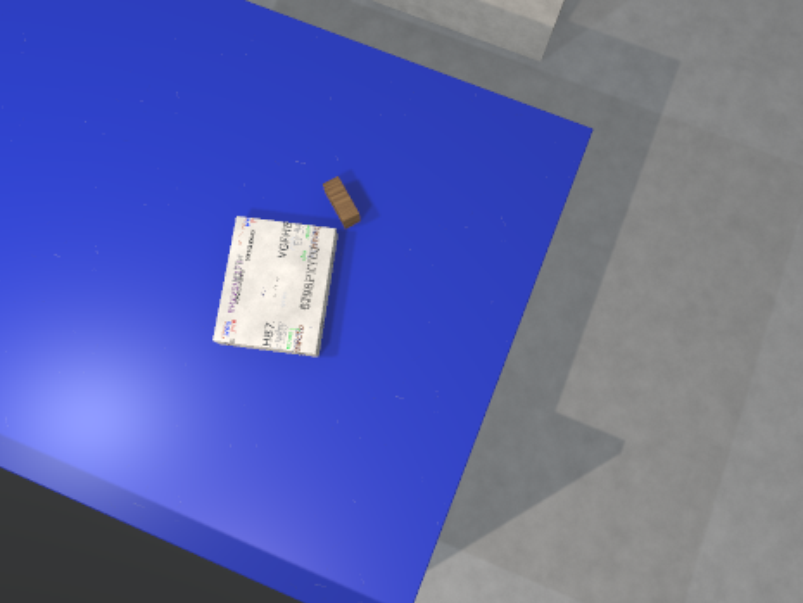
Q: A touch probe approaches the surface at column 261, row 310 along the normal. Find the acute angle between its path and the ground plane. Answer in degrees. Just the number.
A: 90
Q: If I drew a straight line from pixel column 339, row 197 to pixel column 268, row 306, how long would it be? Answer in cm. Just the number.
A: 19.2
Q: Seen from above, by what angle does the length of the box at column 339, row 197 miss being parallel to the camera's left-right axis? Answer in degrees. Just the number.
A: 61
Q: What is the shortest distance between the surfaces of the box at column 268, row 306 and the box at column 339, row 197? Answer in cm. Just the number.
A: 1.5
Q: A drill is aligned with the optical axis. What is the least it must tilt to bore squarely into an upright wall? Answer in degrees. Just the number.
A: 78
